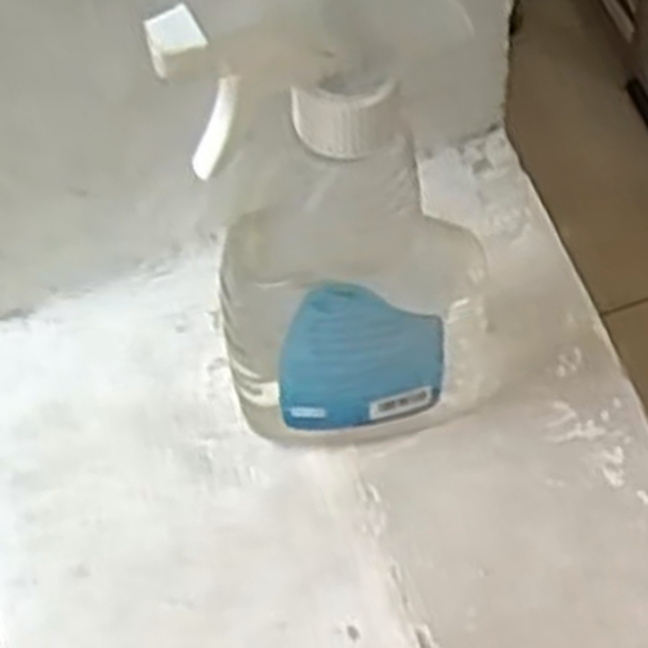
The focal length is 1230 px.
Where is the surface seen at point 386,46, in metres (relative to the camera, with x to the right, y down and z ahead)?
(0.017, -0.077, 0.336)

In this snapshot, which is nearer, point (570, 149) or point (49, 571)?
point (49, 571)

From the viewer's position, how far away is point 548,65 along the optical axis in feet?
4.410

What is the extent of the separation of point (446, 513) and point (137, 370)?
0.143m

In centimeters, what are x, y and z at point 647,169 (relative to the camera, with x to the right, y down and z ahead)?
(35.2, -16.8, 131.0)

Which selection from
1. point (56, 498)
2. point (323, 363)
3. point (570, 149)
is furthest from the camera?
point (570, 149)

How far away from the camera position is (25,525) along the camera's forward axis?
49.2 cm

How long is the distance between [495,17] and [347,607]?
24.8 centimetres

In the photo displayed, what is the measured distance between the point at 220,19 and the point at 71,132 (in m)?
0.182

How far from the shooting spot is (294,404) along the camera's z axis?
1.505 feet

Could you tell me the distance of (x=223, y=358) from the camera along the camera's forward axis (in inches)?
20.50

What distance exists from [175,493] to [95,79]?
0.536ft

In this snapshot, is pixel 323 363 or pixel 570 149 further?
pixel 570 149

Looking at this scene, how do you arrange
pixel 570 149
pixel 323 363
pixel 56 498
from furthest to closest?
pixel 570 149 > pixel 56 498 > pixel 323 363

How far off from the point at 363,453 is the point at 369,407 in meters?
0.028

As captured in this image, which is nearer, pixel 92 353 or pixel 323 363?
pixel 323 363

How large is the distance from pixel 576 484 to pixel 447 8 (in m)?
0.215

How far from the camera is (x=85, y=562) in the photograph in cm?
47.9

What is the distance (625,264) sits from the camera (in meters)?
1.261

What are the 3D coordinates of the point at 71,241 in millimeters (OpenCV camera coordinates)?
(-105, -35, 521)

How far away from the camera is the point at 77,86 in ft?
1.521

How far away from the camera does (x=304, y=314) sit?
41.2 cm

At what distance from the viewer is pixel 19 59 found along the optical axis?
1.447ft
